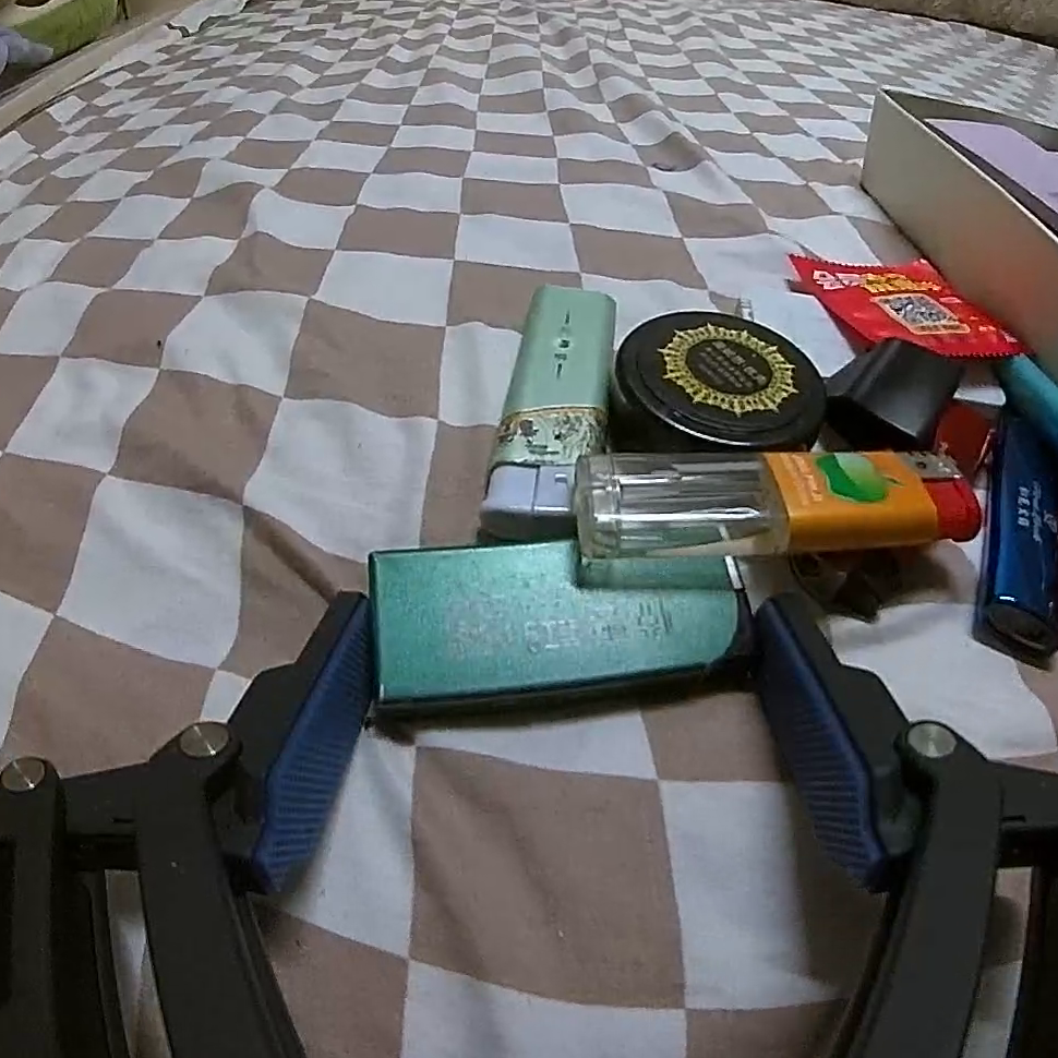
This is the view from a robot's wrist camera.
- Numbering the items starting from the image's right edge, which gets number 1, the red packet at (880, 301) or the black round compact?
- The red packet.
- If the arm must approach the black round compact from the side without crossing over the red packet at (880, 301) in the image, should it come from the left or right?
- Left.
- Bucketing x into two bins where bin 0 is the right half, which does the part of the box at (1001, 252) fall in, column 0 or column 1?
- Column 0.
